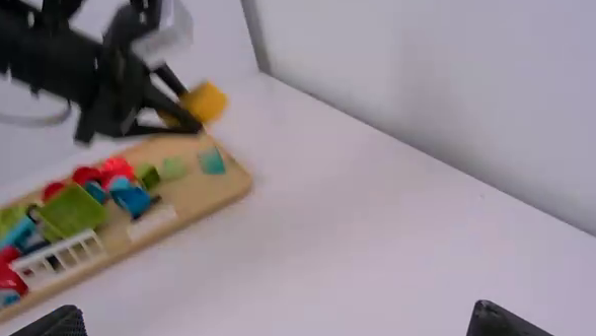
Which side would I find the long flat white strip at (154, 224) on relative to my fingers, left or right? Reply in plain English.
The long flat white strip at (154, 224) is positioned to the gripper's left.
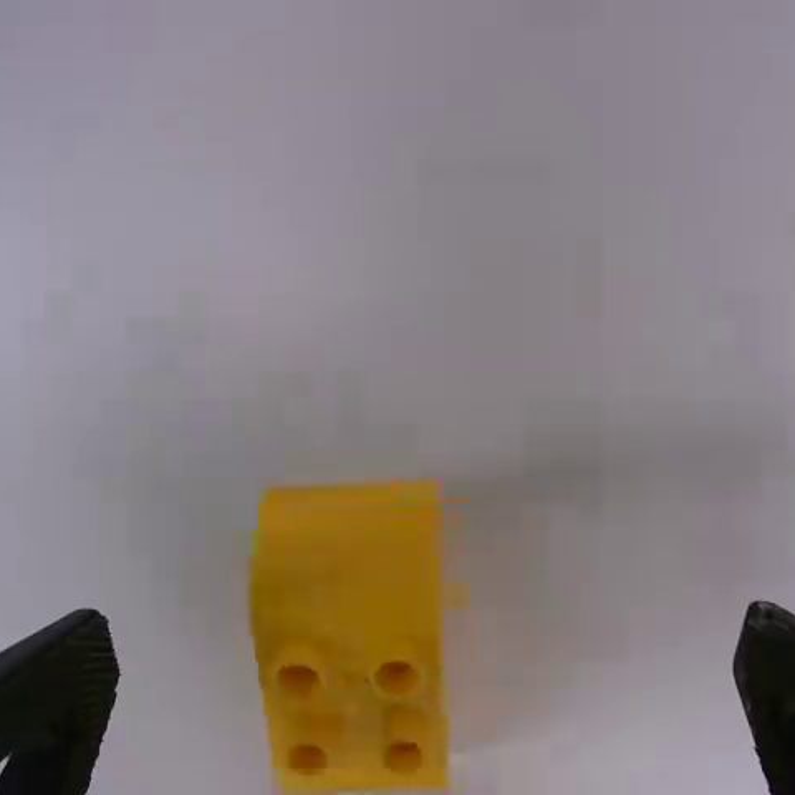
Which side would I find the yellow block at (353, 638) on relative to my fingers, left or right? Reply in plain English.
The yellow block at (353, 638) is positioned to the gripper's left.
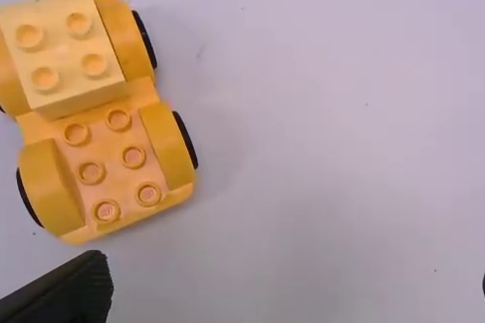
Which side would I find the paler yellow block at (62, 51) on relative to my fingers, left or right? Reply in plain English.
The paler yellow block at (62, 51) is positioned to the gripper's left.
